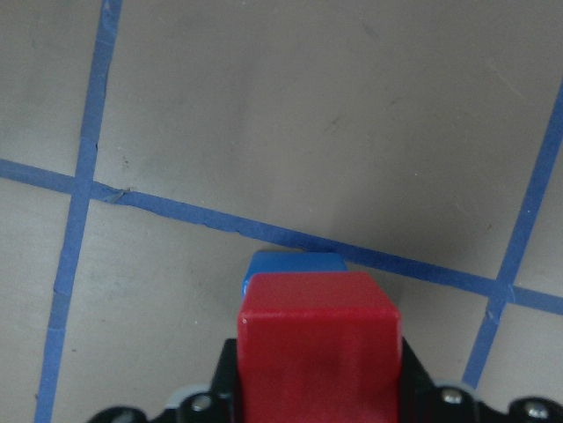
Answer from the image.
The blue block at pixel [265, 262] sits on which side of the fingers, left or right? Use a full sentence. Measured against the claw, the blue block at pixel [265, 262] lies left.
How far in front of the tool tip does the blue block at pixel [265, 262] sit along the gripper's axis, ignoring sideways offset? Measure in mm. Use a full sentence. Looking down the gripper's axis, the fingertips are behind the blue block at pixel [265, 262] by 52 mm.
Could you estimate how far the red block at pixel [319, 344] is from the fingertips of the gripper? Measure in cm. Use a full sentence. From the end effector fingertips to the red block at pixel [319, 344] it is 3.8 cm.
